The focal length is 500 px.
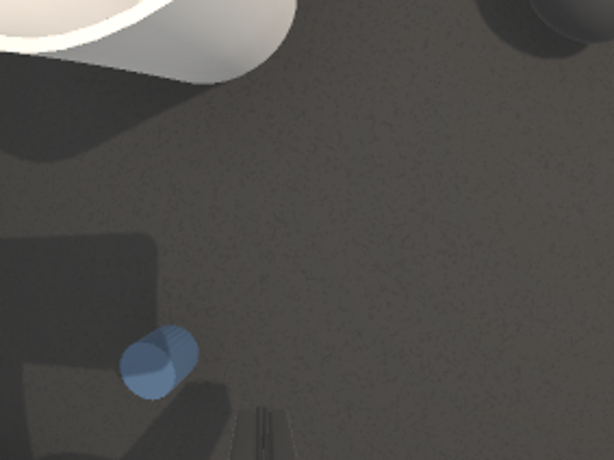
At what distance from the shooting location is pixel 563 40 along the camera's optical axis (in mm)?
149

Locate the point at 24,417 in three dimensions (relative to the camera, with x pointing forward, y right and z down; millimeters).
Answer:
(181, -123, 81)

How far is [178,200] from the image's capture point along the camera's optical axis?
0.548 feet

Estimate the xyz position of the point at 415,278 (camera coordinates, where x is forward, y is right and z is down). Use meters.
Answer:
(0.159, 0.036, 0.016)

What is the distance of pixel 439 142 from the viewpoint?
156 millimetres

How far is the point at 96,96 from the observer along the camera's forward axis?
16.8cm

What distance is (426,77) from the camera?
6.11 inches

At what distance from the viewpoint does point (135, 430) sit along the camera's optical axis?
0.572ft

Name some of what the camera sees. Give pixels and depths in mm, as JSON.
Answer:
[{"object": "cap", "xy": [159, 361], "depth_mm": 146}]

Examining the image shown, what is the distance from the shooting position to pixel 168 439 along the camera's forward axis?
0.568 feet

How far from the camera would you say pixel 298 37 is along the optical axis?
0.16m
